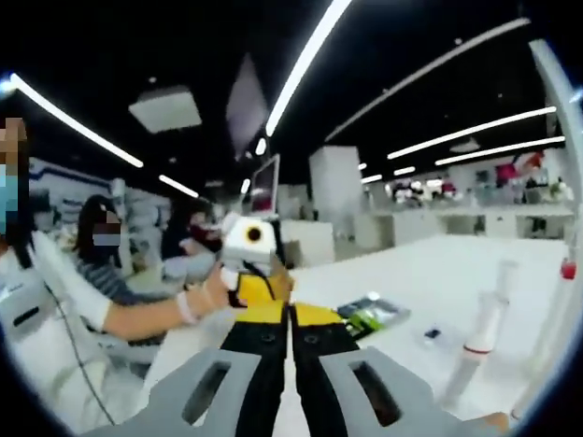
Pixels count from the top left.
Q: Please verify whether the lens is less than 0.2 m from the spot at (372,315). Return a boolean.
A: False
Q: distance from camera to pixel (341,152)? In m, please. Roughly is fine.
A: 4.6 m.
Q: How much farther from the viewer is pixel (295,181) than pixel (305,241)? In m, please. Roughly is fine.
A: 3.2 m.
Q: Looking at this photo, what's the depth of pixel (153,96)? In m, please. Roughly is fine.
A: 1.8 m.
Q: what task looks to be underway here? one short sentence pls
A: Someone is holding a white and yellow device up at the gripper's tips over a white table.
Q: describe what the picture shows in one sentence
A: A fisheye view of a big room with a dark ceiling and strip lights, where a hand holds a white and yellow device near the gripper over a white table, with people seated on the left.
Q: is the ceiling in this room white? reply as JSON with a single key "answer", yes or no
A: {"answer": "no"}
